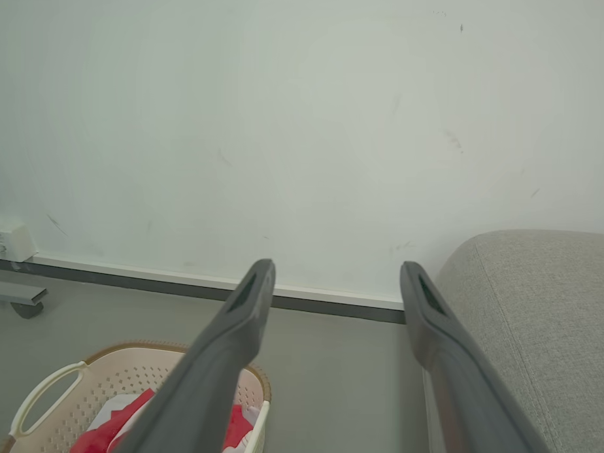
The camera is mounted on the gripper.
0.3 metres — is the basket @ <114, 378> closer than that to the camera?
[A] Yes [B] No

[B] No

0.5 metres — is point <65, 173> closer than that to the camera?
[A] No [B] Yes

[A] No

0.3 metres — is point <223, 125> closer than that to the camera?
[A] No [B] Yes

[A] No

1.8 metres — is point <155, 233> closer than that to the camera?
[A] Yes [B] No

[A] Yes

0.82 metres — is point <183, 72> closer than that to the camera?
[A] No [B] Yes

[B] Yes

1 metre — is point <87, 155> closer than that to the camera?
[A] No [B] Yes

[B] Yes

